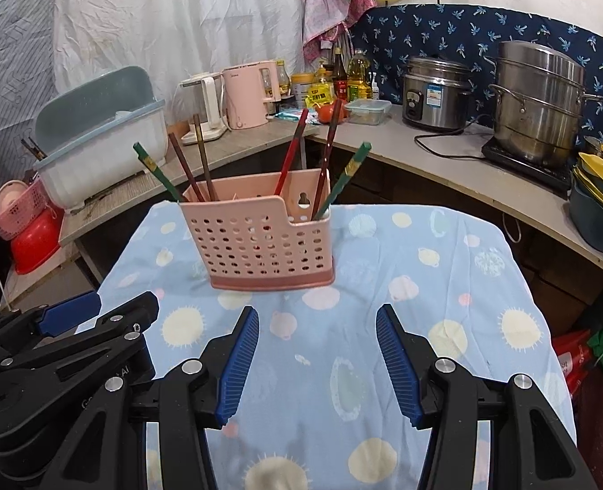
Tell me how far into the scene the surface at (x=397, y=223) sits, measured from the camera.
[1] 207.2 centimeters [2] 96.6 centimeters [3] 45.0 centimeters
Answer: 3
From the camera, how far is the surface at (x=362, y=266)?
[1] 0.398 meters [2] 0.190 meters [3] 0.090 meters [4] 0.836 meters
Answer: 1
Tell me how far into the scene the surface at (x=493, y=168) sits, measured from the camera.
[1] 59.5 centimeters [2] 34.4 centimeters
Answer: 1
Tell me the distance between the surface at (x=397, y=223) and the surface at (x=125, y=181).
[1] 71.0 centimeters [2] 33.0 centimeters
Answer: 1
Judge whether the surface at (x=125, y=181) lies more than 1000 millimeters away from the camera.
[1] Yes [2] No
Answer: 2
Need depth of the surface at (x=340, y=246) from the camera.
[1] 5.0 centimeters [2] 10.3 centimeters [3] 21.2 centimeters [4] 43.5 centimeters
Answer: 4
